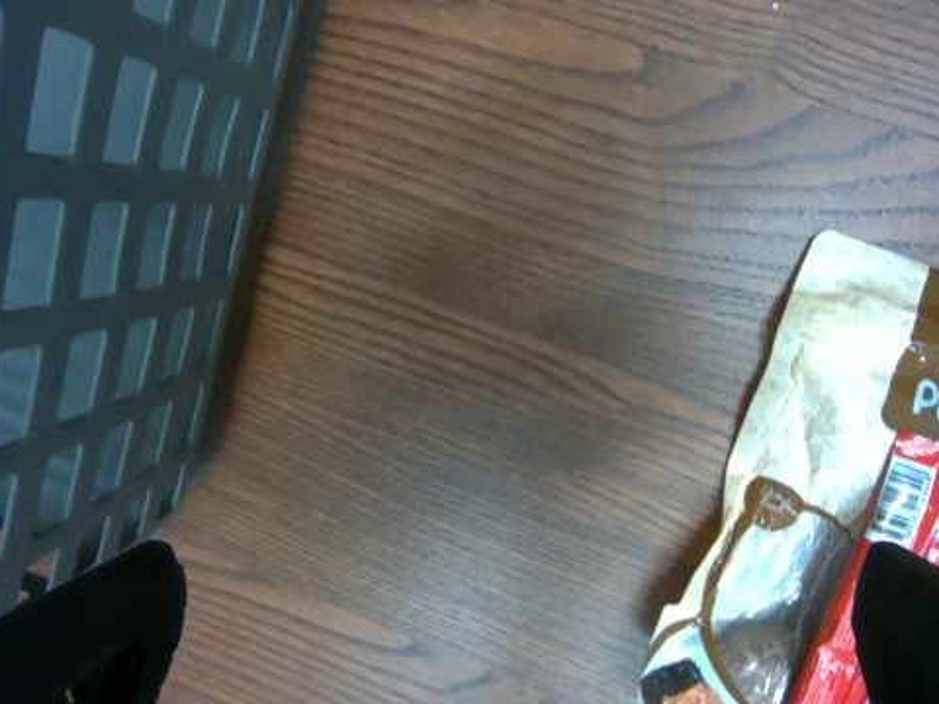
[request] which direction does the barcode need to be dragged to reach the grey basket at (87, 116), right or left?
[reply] left
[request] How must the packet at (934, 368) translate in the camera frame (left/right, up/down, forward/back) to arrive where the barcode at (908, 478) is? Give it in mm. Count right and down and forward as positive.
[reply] -12, 39, -4
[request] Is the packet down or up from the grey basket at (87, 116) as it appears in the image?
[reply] down
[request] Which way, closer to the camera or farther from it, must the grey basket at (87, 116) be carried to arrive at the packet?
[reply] farther
